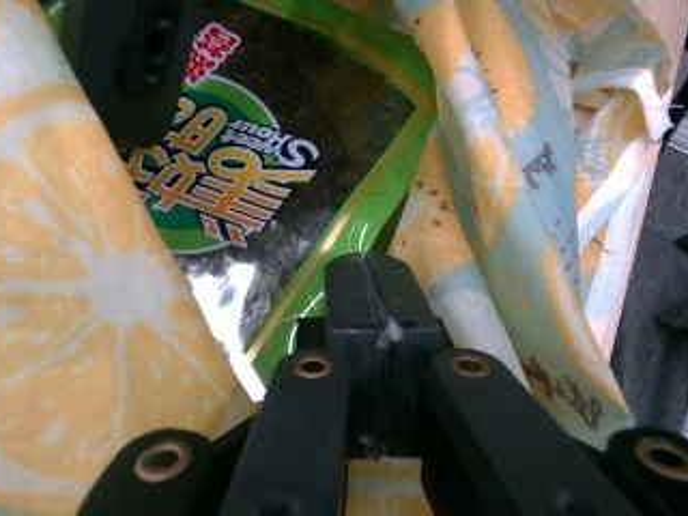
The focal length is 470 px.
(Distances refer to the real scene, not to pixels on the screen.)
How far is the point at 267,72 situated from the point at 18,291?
101 mm

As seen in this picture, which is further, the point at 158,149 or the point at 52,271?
the point at 158,149

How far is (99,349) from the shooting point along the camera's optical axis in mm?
95

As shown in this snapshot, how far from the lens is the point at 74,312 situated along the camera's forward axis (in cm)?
9.4

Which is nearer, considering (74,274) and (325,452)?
(325,452)

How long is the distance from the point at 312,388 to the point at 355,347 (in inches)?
0.62

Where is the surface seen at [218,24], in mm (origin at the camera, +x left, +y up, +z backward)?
(42, 78, -153)

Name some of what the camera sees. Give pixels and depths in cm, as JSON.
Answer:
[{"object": "green snack packet", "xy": [299, 138], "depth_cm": 14.7}]

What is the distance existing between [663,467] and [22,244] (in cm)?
11.1

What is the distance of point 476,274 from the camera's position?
11.0 cm

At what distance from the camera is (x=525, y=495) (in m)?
0.048

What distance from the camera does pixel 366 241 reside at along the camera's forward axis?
0.419ft

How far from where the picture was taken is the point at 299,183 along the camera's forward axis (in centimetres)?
14.2

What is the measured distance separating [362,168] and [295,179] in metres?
0.021

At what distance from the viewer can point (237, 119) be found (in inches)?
5.77

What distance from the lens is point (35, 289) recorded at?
0.091m

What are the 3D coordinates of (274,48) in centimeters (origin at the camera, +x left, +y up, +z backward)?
(2.4, 7.0, -15.5)

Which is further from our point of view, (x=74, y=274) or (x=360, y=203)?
(x=360, y=203)
